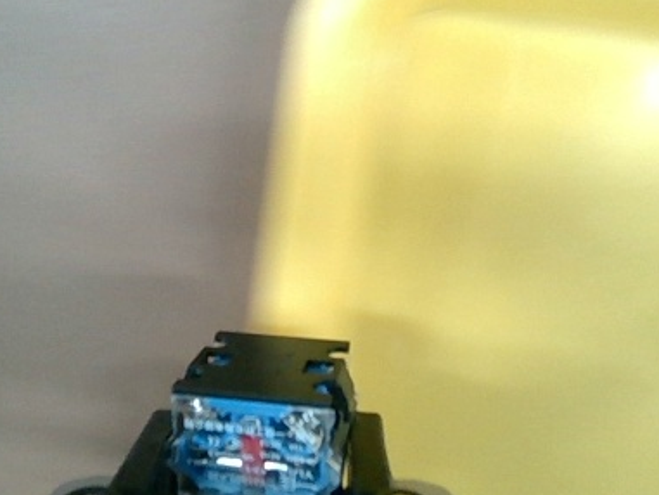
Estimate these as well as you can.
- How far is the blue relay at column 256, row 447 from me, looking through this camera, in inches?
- 5.2 in from the camera.
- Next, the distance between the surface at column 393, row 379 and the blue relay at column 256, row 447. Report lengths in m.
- My estimate is 0.088 m.
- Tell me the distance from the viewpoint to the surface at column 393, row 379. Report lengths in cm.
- It's 21.3 cm away.
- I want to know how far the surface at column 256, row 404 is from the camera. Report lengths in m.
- About 0.130 m from the camera.
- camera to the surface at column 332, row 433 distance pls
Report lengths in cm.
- About 13.1 cm from the camera.
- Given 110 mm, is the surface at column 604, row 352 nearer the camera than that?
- no
